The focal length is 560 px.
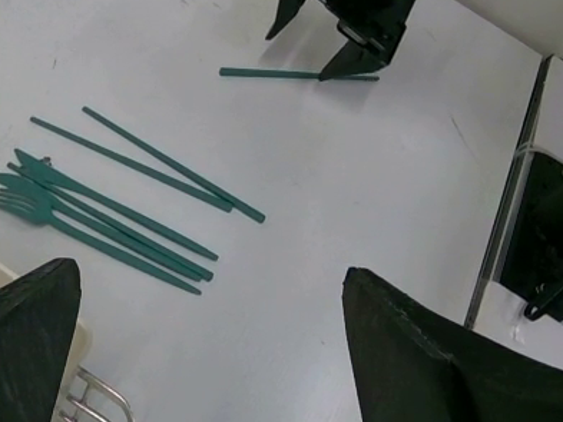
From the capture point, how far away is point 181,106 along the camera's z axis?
1.731 feet

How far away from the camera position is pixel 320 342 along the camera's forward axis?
461mm

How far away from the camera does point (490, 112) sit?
68.7 centimetres

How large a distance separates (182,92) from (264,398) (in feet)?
0.96

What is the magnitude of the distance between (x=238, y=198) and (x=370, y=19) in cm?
19.0

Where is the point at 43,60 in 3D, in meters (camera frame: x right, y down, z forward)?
(-0.218, -0.138, 0.497)

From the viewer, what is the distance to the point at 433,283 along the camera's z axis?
531mm

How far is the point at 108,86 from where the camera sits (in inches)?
20.01

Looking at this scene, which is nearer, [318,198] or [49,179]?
[49,179]

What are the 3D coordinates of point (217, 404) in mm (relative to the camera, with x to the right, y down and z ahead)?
(-47, 141, 406)

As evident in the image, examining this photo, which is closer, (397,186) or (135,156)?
(135,156)

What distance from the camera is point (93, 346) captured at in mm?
393

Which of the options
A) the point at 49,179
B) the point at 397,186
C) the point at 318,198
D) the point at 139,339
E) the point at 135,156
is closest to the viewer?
the point at 139,339

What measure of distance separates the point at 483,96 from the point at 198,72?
35.3cm

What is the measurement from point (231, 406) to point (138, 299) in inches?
4.16

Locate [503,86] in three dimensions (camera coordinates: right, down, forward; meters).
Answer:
(0.273, -0.154, 0.720)

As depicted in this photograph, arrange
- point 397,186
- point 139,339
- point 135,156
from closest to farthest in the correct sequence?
point 139,339 < point 135,156 < point 397,186

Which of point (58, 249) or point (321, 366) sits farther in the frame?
point (321, 366)

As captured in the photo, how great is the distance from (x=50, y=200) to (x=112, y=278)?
0.266ft

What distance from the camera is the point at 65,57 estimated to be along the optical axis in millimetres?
506

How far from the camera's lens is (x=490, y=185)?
623 mm

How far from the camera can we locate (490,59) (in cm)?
74.0

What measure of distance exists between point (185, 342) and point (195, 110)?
22.4 cm
